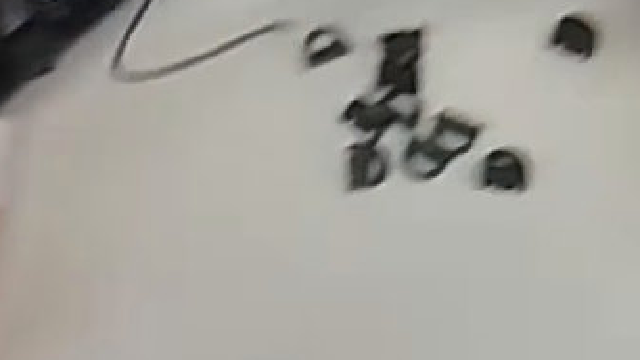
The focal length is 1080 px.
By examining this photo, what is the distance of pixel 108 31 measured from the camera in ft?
0.811

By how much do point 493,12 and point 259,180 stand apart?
0.213 feet

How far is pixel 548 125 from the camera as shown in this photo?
0.245 m

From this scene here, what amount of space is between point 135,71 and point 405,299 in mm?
80

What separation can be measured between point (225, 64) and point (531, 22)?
2.75 inches

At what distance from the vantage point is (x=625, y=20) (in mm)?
242

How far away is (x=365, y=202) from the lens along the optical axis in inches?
9.50

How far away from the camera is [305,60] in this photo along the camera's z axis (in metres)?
0.244

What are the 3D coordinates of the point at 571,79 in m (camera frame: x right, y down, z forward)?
(0.057, -0.023, 0.245)

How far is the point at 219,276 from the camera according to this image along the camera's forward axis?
0.786 ft

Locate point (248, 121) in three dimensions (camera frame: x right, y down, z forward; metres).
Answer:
(-0.016, -0.013, 0.243)

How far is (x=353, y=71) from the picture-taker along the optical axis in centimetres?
24.4

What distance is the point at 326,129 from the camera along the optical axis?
24.3 cm

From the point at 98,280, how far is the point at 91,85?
0.044 meters

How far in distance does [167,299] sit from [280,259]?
1.04 inches

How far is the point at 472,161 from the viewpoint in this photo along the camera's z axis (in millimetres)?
241

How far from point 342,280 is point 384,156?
29 mm

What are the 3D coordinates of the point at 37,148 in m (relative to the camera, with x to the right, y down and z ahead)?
(-0.062, -0.007, 0.238)
